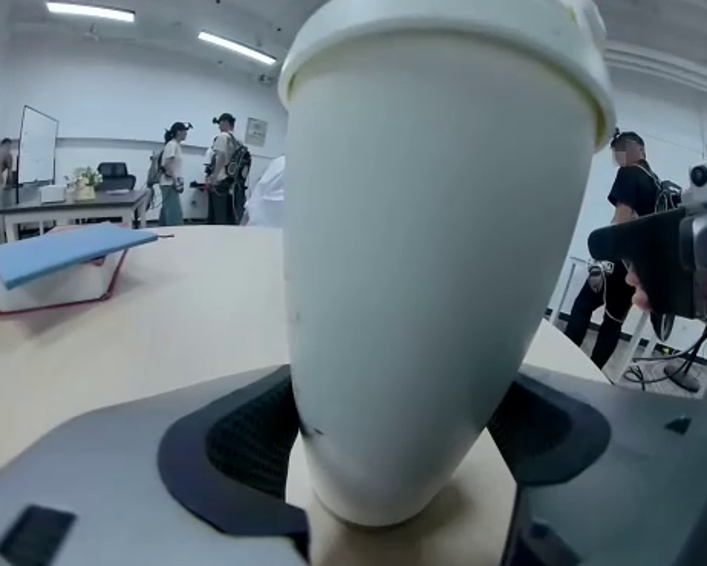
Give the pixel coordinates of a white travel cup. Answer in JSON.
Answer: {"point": [427, 265]}
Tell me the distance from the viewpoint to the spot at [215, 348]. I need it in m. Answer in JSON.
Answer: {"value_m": 0.214}
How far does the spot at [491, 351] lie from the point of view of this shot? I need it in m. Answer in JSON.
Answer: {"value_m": 0.060}
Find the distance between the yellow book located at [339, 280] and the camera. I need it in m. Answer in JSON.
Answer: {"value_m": null}
